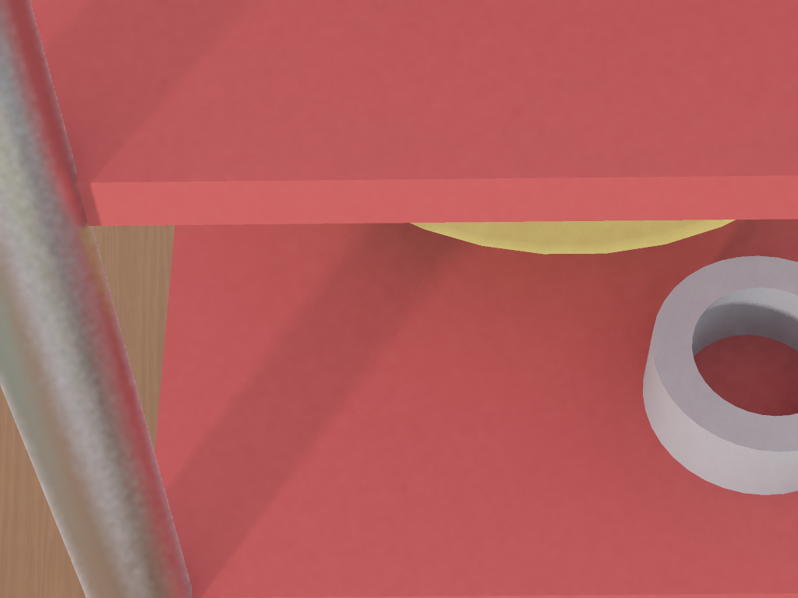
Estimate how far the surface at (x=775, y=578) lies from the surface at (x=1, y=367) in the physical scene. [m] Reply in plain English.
I get 0.172 m.
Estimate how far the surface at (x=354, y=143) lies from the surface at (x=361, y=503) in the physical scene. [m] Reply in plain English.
I get 0.140 m.
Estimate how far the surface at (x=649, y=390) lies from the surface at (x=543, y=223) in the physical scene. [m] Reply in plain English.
I get 0.045 m.
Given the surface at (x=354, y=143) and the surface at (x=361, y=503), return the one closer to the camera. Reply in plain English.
It looks like the surface at (x=354, y=143) is nearer.
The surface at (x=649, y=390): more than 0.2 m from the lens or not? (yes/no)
Yes.
